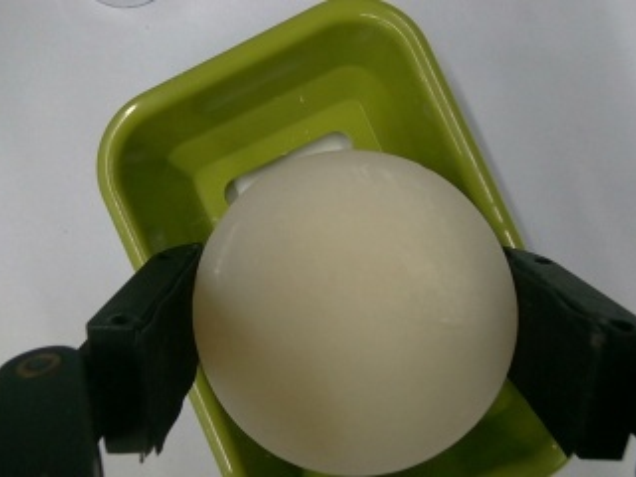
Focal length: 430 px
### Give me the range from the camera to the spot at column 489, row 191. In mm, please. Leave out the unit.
104

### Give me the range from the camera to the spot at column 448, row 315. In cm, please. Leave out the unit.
7.6

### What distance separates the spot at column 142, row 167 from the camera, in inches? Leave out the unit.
4.7

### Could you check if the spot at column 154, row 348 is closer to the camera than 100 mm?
yes

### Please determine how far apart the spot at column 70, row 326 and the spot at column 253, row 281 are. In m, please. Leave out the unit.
0.111

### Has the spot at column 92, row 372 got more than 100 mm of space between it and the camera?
no

